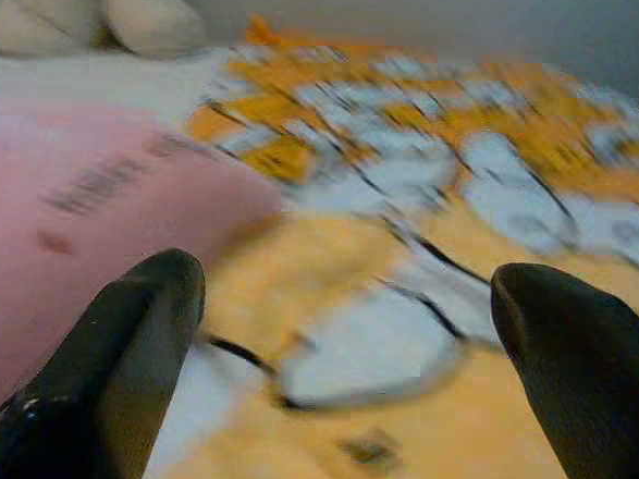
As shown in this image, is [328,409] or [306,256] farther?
[306,256]

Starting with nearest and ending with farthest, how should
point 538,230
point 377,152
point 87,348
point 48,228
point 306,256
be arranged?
point 87,348
point 48,228
point 306,256
point 538,230
point 377,152

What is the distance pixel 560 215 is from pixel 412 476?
34.5cm

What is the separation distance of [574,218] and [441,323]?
259 mm

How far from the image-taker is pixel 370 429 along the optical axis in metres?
0.213

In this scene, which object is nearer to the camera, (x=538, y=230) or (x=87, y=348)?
(x=87, y=348)

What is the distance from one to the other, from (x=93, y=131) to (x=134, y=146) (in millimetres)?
26

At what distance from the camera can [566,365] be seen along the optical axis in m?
0.077

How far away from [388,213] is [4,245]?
308mm

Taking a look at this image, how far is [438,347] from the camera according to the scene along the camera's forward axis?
0.251m

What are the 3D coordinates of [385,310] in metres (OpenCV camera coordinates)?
(0.042, 0.045, 0.278)

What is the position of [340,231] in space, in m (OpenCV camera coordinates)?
(0.016, -0.006, 0.354)

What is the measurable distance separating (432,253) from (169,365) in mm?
269

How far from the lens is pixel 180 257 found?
97 mm

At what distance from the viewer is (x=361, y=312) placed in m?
0.278

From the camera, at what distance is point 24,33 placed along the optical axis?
0.889 m

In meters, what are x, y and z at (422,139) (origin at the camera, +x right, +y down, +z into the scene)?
(0.142, -0.137, 0.603)

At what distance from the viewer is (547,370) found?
0.273 feet

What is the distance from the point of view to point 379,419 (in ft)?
0.711

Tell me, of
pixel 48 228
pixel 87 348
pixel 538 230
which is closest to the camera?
pixel 87 348

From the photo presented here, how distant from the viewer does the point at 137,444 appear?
0.071m

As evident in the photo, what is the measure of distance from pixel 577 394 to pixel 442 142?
1.844 ft
